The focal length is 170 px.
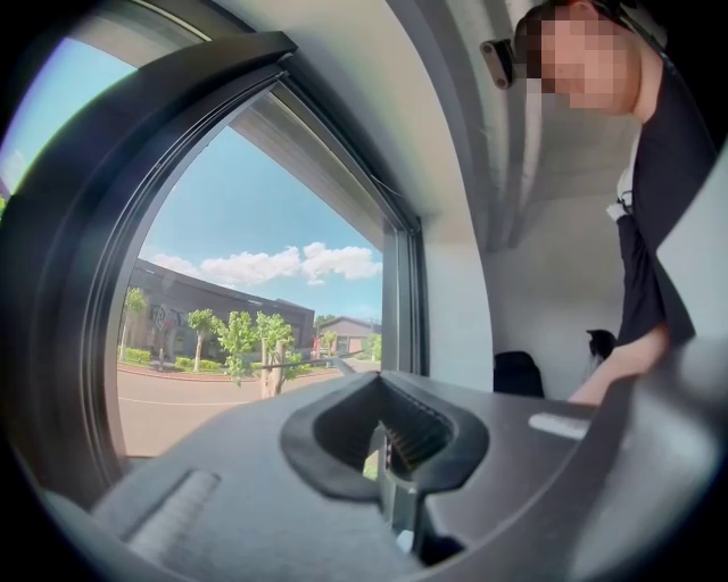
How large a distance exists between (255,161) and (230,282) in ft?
1.018

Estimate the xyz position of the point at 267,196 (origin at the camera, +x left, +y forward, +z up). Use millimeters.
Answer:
(264, 369, 241)

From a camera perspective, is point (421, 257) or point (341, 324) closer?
point (341, 324)

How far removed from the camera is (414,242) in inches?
28.99

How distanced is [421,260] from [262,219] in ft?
2.022

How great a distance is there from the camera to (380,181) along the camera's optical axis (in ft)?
1.656

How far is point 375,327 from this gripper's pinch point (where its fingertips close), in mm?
572

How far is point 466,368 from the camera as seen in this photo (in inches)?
21.44

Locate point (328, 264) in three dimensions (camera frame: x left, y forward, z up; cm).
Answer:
(13.4, 52.9, 8.0)

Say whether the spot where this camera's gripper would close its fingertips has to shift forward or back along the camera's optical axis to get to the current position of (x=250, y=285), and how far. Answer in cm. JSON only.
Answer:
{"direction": "forward", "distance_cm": 22.6}

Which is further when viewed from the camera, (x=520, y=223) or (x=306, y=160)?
(x=520, y=223)

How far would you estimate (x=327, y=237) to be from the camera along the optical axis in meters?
0.532

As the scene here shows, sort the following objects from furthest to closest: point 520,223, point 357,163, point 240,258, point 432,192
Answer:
point 520,223
point 432,192
point 357,163
point 240,258

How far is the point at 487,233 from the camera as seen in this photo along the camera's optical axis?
1171mm

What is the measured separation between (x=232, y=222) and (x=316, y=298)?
0.292 metres

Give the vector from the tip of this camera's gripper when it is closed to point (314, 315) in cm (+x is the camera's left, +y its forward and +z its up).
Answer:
(16.6, 35.8, -2.0)

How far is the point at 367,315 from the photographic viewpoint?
64.6 centimetres

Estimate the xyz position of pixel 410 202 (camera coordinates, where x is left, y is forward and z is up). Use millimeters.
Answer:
(-182, 728, 400)

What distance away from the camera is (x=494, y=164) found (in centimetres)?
62.5

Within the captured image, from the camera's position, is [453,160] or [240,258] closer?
[240,258]

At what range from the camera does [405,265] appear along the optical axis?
2.316 feet

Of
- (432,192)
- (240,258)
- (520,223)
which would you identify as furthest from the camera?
(520,223)

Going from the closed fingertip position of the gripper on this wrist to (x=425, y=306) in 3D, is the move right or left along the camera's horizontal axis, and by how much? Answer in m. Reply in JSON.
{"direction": "right", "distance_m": 0.218}

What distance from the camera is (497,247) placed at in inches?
52.32

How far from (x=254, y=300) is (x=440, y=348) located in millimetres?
629

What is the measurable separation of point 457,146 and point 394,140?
0.382 metres

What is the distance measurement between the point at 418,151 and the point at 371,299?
0.572 m
